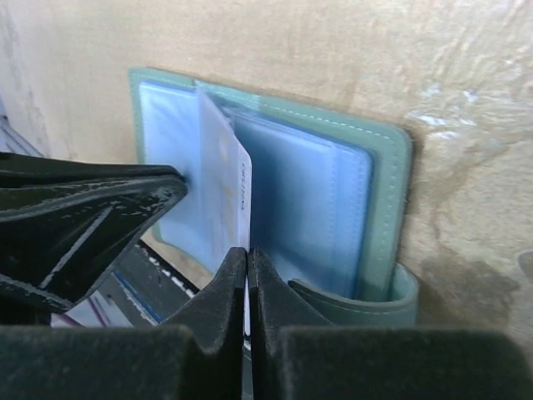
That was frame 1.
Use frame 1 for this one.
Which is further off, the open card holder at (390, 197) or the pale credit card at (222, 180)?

the pale credit card

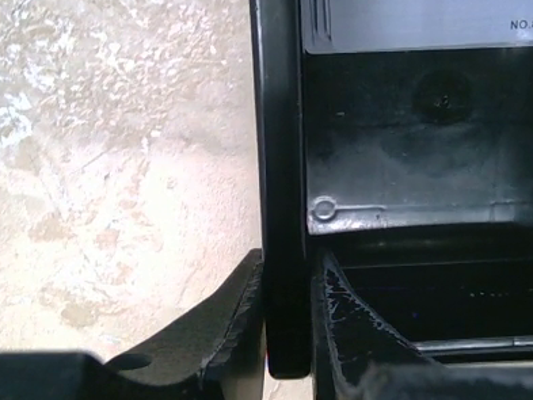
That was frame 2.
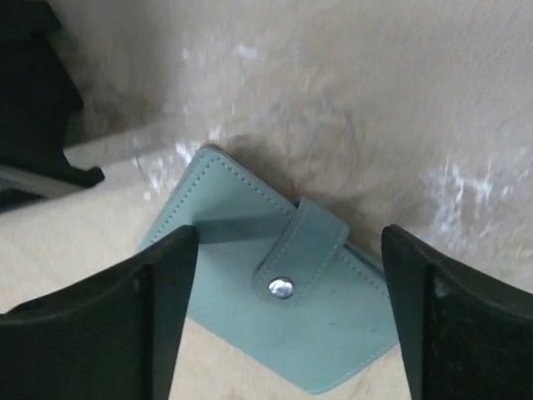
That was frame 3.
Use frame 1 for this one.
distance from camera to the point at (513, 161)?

roughly 9.0 cm

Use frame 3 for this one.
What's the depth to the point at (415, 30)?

roughly 12.2 cm

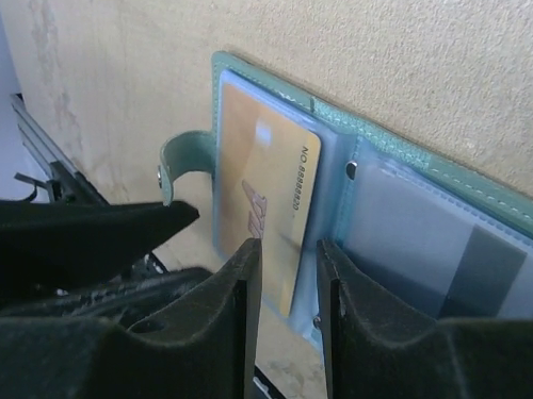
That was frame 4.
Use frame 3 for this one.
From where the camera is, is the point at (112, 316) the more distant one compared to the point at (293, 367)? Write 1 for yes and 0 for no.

0

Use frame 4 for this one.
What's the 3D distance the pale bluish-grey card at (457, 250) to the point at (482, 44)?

roughly 4.9 cm

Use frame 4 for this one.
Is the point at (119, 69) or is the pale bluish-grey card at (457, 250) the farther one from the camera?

the point at (119, 69)

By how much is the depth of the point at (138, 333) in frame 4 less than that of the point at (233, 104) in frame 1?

8.7 cm

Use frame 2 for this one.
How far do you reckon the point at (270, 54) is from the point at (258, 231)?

roughly 10.6 cm

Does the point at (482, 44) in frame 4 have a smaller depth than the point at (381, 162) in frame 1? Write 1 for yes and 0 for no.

1

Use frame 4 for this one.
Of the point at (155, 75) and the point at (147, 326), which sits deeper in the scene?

the point at (155, 75)

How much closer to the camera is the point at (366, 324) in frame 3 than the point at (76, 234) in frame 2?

5.4 cm

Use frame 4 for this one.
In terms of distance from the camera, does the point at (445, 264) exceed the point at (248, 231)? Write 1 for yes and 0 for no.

0

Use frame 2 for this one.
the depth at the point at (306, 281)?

roughly 12.3 cm

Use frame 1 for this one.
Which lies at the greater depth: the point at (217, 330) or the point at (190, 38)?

the point at (190, 38)

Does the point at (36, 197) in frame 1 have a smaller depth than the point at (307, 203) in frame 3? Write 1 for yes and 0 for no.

0

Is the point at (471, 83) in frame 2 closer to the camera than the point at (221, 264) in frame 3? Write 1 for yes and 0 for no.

0

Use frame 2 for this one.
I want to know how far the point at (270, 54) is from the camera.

roughly 10.6 cm

